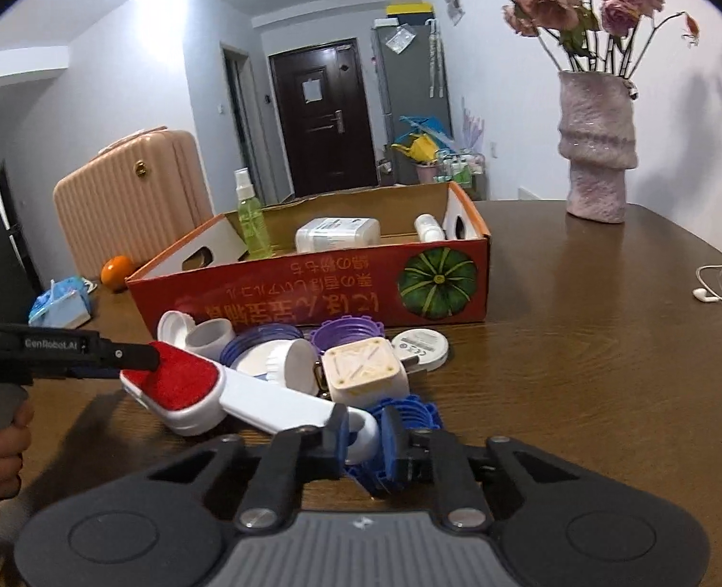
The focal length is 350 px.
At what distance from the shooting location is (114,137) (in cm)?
233.6

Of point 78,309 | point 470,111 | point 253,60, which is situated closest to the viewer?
point 78,309

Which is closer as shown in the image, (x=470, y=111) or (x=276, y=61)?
(x=470, y=111)

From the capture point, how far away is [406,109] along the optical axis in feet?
8.782

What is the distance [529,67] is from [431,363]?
1328 mm

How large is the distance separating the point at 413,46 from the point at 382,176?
6.365 ft

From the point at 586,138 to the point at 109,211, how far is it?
79.0cm

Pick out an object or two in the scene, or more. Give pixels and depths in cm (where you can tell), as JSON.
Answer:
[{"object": "tissue pack", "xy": [61, 303], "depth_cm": 38.3}, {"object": "red cardboard box", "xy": [316, 291], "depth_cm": 27.0}, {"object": "beige square case", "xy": [366, 368], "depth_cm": 19.3}, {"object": "blue ring", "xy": [411, 415]}, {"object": "suitcase", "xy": [130, 201], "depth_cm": 50.5}, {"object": "vase", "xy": [595, 143], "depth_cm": 40.4}]

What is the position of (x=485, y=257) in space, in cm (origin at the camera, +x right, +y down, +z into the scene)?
(8.8, -2.7, 24.1)

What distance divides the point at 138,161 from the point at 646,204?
37.93 inches

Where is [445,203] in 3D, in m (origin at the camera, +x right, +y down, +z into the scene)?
(0.109, -0.118, 0.442)

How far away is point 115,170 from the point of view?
1.568ft

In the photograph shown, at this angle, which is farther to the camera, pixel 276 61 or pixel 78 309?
pixel 276 61

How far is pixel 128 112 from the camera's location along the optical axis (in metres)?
2.249

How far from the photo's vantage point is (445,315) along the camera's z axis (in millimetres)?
267

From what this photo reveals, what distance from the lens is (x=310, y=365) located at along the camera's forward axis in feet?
0.718

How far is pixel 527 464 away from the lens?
73 millimetres

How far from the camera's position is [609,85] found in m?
0.347
